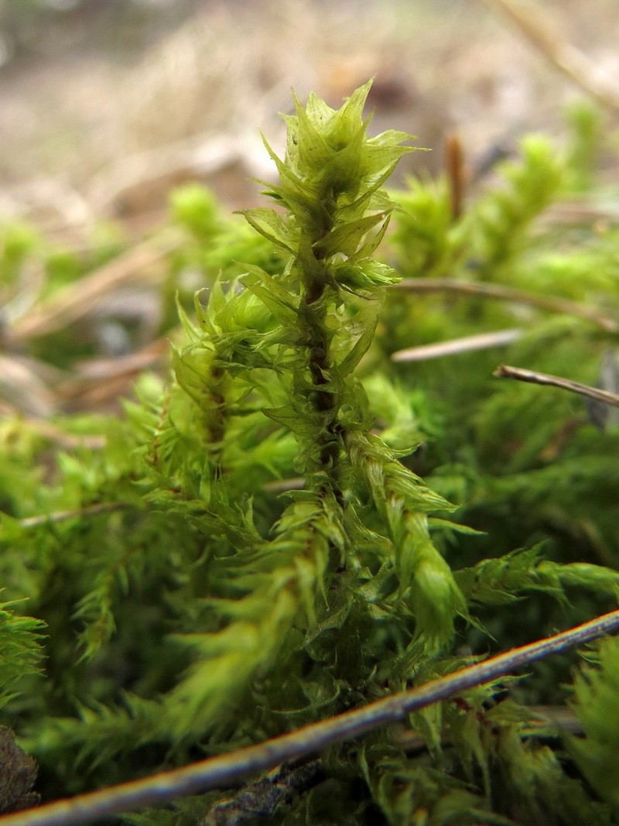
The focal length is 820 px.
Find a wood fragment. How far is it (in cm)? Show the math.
Pixel: (457, 345)
Edges: (391, 358), (521, 334)
Size in the image = √((521 - 391)² + (358 - 334)²) = 132 px
True size ≈ 1.1 cm
Depth = focal length · true size / size in the image = 820 · 1.1 / 132 = 6.8 cm
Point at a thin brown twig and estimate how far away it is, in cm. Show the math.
Pixel: (90, 290)
Edges: (7, 340), (178, 238)
Size in the image = √((178 - 7)² + (340 - 238)²) = 199 px
True size ≈ 2.2 cm
Depth = focal length · true size / size in the image = 820 · 2.2 / 199 = 9.1 cm
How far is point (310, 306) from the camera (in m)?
0.046
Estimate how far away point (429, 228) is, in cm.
7.0
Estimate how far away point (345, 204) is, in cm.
4.6
